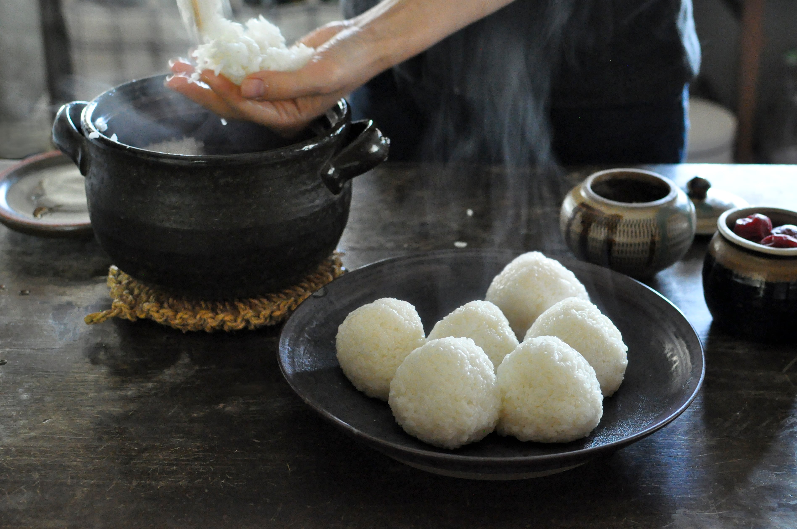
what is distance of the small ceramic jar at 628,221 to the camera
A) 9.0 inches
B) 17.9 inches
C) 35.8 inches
C) 35.8 inches
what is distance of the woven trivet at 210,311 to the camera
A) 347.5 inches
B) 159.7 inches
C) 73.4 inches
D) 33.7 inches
D) 33.7 inches
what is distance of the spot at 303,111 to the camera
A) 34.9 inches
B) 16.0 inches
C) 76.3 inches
A) 34.9 inches
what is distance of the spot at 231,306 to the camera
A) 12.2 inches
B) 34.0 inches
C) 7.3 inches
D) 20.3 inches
B) 34.0 inches
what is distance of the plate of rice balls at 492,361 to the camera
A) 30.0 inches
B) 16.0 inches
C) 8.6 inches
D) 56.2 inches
A) 30.0 inches
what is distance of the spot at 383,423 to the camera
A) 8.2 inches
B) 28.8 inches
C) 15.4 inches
B) 28.8 inches
